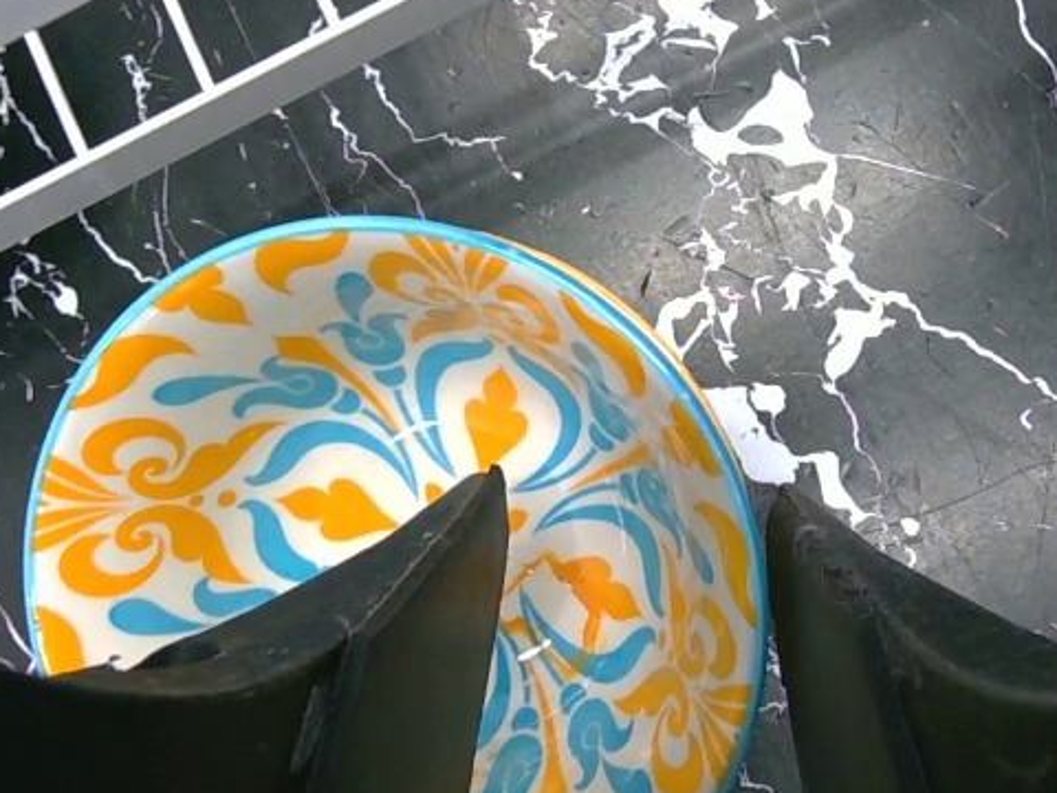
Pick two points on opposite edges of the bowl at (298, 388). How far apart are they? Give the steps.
Actual size ~ 12.3 cm
Opposite edges: (97, 345), (750, 733)
Apparent size = sqrt((750 - 97)**2 + (733 - 345)**2) = 760 px
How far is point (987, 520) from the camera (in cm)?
19.3
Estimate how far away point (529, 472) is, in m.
0.184
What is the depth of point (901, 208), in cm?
19.3
